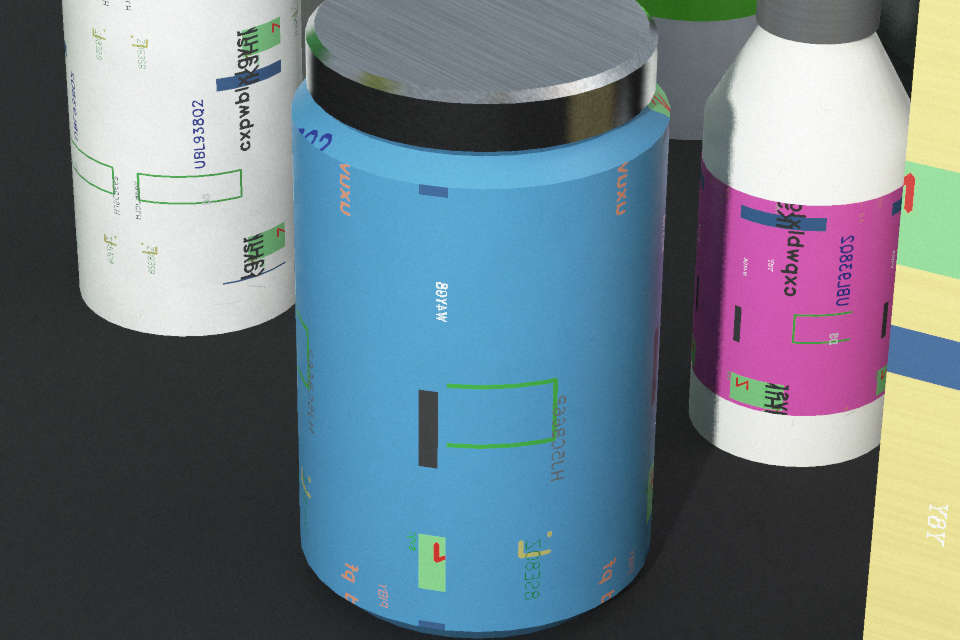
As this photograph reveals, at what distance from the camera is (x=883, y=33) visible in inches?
38.81

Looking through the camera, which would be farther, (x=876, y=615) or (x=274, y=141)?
(x=274, y=141)

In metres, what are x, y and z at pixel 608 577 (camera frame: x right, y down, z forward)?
(0.030, 0.059, 0.680)

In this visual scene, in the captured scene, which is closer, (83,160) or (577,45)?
(577,45)

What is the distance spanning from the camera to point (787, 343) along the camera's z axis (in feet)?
2.397

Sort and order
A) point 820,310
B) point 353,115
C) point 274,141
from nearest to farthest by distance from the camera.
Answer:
point 353,115 < point 820,310 < point 274,141

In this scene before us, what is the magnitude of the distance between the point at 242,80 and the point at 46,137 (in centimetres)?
15.9

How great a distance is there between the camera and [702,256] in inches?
29.16

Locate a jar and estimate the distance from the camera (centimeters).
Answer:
[478,306], 63.1 centimeters

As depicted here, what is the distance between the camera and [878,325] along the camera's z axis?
28.97 inches

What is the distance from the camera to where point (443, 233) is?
0.623 m

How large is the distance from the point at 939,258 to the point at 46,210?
359 mm

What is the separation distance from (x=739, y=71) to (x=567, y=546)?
13.1 cm

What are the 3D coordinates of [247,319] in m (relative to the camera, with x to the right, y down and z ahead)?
(-0.064, 0.000, 0.807)

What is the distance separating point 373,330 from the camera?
2.104 ft

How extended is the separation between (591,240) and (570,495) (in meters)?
0.063

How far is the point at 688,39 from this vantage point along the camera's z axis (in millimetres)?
902

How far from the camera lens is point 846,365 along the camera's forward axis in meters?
0.735
